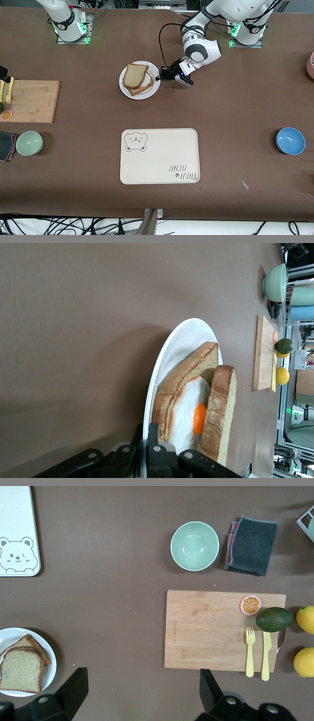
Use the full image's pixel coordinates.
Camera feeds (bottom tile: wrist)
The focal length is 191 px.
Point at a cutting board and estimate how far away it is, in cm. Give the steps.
Location: (205, 632)
Edges: (223, 670), (226, 592)
Apparent span = sqrt((226 - 223)**2 + (670 - 592)**2) = 78 px
Physical span ~ 23.6 cm
Distance from the camera = focal length * physical span / apparent span = 191 * 23.6 / 78 = 57.8 cm
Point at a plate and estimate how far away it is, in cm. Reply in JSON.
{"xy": [51, 658], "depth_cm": 58.2}
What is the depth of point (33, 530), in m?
0.53
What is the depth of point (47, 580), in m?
0.56
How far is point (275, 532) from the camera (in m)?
0.49
